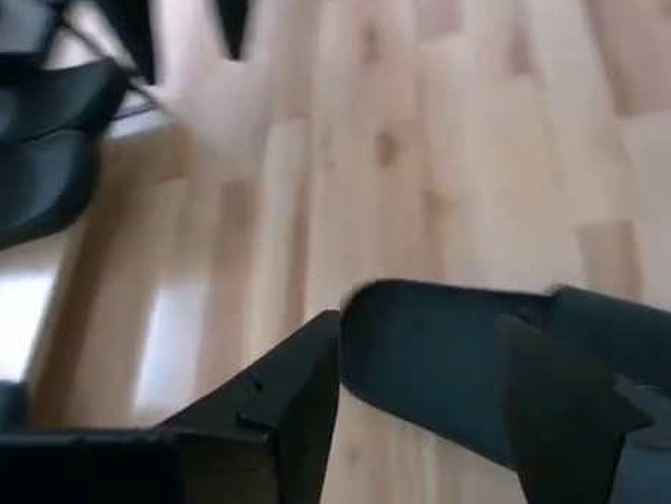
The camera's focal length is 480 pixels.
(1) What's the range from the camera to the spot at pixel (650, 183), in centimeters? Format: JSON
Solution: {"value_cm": 28.5}
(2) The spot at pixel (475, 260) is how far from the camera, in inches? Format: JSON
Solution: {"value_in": 12.4}
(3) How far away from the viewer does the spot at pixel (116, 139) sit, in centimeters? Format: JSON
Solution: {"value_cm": 53.9}
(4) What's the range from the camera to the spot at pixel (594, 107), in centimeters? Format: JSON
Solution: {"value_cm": 31.6}
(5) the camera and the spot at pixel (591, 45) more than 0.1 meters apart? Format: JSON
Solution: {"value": true}
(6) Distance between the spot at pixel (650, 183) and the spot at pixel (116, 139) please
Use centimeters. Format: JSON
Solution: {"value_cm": 50.9}
